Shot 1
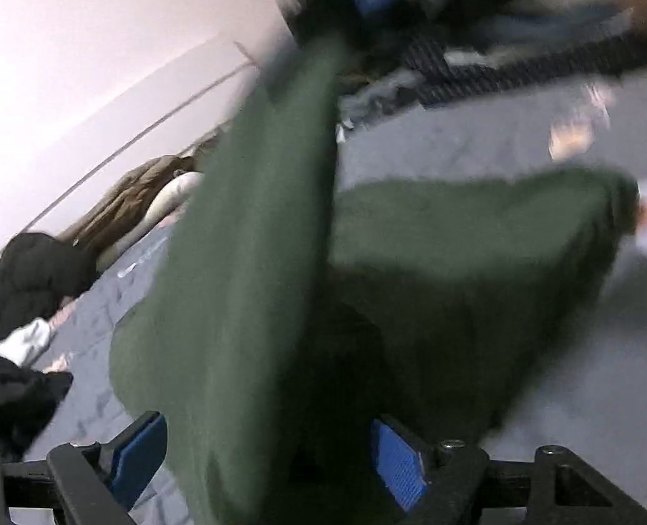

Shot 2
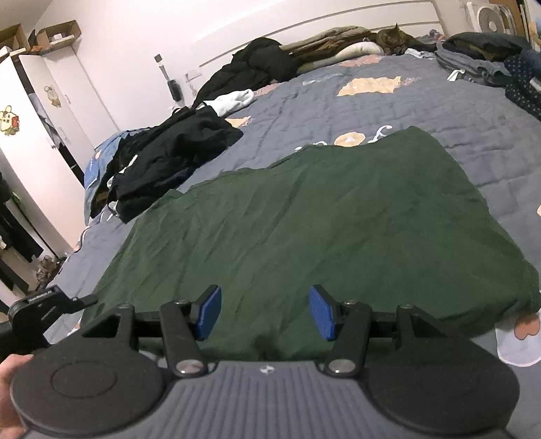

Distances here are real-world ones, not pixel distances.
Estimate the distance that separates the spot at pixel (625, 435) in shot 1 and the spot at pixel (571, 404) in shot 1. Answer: 3.2 centimetres
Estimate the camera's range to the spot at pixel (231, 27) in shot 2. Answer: 141.1 centimetres
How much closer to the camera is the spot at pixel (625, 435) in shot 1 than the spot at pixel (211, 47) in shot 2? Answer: 138.5 centimetres
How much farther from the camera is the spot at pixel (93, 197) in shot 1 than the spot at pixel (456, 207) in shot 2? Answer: 143.9 centimetres
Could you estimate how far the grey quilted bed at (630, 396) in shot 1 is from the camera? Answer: 16.2 centimetres
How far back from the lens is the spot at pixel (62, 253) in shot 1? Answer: 126.5 centimetres
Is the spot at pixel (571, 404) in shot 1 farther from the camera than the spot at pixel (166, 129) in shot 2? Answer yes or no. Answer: no
